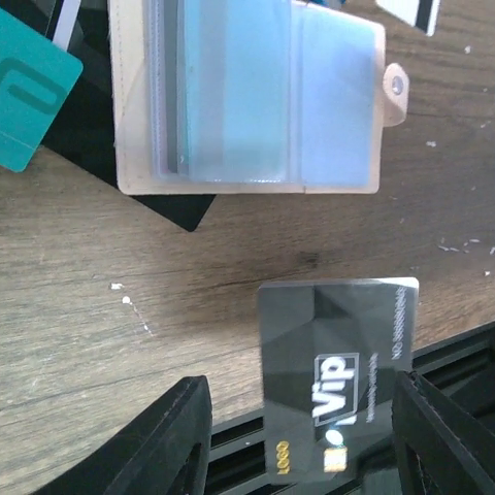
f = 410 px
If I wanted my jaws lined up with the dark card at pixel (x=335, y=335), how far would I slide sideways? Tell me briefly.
Around 1.1 cm to the right.
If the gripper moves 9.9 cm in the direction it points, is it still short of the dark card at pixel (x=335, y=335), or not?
Nope.
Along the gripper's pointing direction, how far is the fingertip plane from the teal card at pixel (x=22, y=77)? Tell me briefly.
Looks like 10.3 cm.
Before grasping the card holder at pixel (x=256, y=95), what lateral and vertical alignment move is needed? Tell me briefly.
About 2.3 cm to the left and 5.7 cm up.
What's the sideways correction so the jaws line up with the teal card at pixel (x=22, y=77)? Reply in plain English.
11.2 cm to the left to line up with the teal card at pixel (x=22, y=77).
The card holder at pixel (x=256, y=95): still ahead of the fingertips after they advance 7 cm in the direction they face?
Yep.
